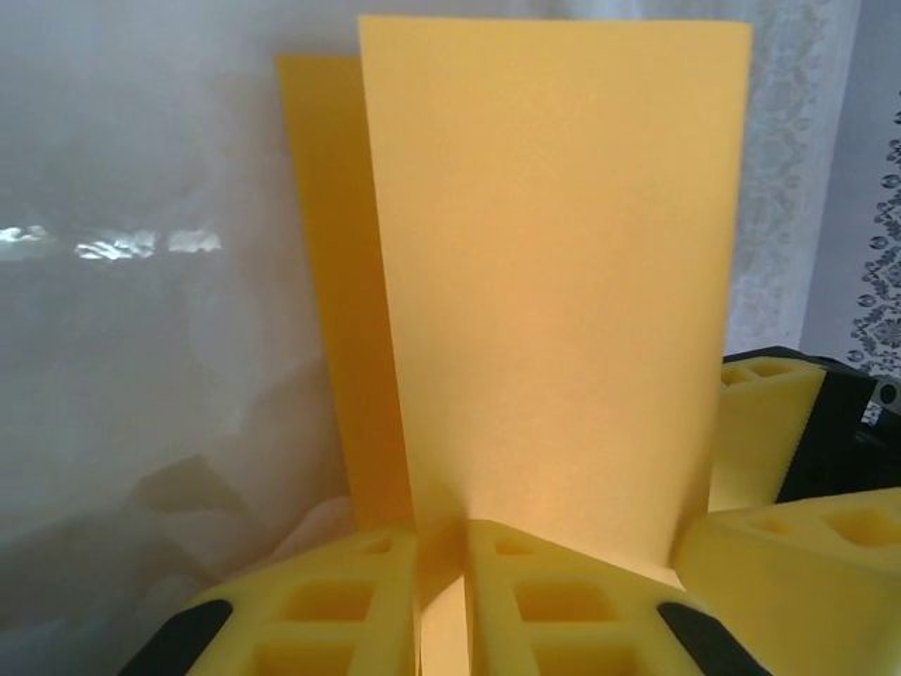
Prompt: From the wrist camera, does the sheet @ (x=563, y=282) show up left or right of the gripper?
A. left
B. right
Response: B.

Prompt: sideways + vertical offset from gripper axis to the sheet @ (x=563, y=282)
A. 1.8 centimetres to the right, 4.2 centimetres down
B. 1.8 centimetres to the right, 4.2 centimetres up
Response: B.

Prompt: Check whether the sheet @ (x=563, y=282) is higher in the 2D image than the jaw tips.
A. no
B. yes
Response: B.

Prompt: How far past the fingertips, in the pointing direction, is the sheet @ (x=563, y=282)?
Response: 1.3 centimetres

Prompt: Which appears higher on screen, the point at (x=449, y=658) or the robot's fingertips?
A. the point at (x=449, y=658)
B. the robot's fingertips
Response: B.

